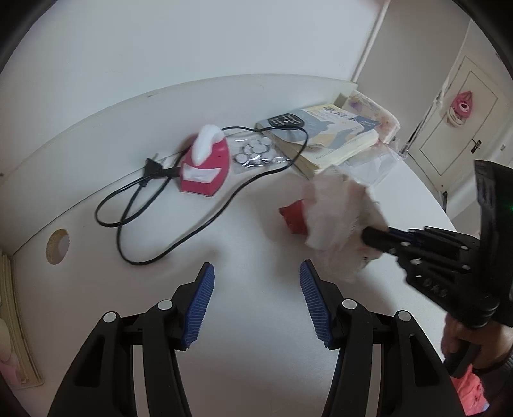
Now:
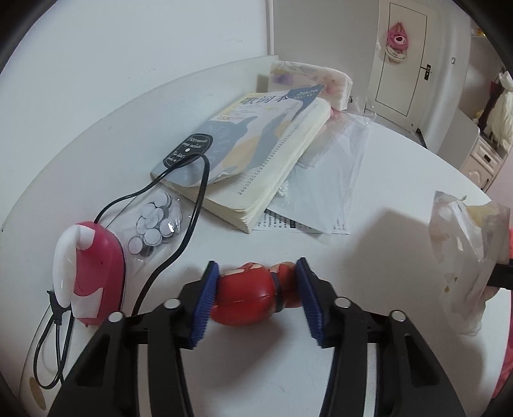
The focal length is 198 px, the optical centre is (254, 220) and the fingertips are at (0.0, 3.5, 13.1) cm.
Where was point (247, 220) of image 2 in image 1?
[316, 172]
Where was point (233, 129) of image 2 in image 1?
[319, 123]
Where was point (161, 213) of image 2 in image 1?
[265, 148]
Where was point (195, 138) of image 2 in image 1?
[291, 117]
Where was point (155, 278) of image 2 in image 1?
[253, 180]
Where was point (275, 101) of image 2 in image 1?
[347, 118]
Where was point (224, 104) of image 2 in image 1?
[312, 103]
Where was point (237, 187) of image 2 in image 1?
[315, 155]
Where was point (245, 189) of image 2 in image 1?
[320, 157]
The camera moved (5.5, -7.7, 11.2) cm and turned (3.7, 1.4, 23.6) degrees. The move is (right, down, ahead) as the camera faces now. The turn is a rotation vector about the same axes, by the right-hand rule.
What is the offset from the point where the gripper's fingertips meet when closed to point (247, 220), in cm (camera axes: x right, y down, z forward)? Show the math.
Match in image 1: (316, 172)
Lens distortion: too large to triangulate
Depth by eye ≈ 15.5 cm
Right of the camera = (x - centre x) · depth / focal length = (247 - 254) · 15.5 / 198 = -0.5 cm
Down from the camera = (y - centre y) · depth / focal length = (220 - 220) · 15.5 / 198 = 0.0 cm
From the fingertips = (right, down, depth) - fingertips = (-0.5, 0.0, 15.5) - (0.0, 3.5, 13.1) = (-0.5, -3.5, 2.4) cm
Is that point where the fingertips would close? no
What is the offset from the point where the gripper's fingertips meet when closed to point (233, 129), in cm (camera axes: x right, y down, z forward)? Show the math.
Match in image 1: (319, 123)
Lens distortion: too large to triangulate
Depth by eye ≈ 20.4 cm
Right of the camera ≈ -2.4 cm
Down from the camera ≈ -10.3 cm
From the fingertips = (right, down, depth) - fingertips = (-2.4, -10.3, 20.4) - (0.0, 3.5, 13.1) = (-2.4, -13.8, 7.3) cm
Is that point where the fingertips would close? no
